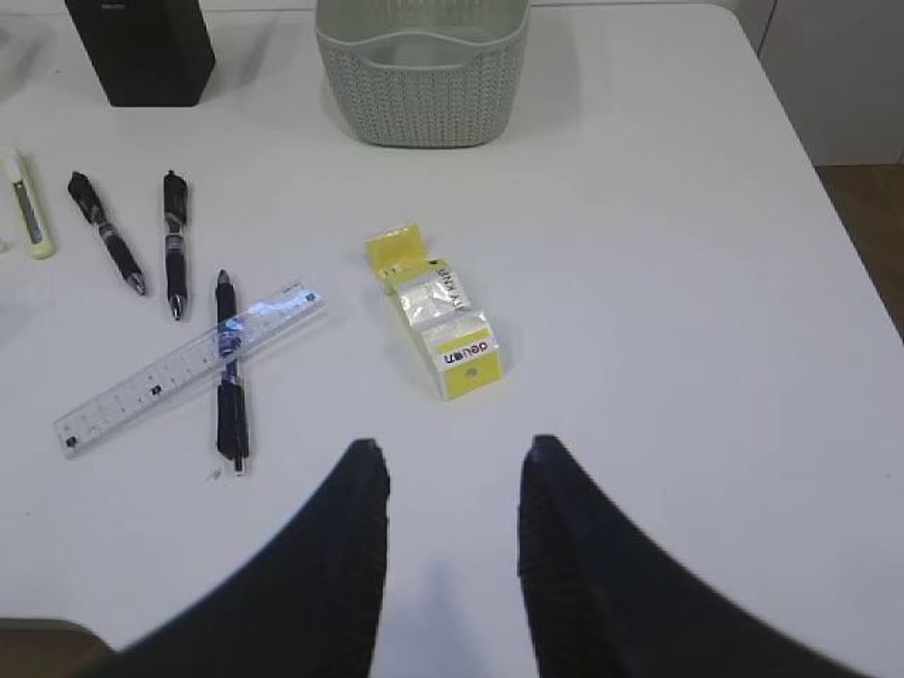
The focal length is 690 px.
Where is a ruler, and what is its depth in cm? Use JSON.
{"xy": [243, 332], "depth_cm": 41.2}
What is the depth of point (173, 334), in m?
0.43
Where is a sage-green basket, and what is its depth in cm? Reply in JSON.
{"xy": [421, 71], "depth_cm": 47.2}
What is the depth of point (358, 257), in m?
0.47
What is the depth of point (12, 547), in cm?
34.6
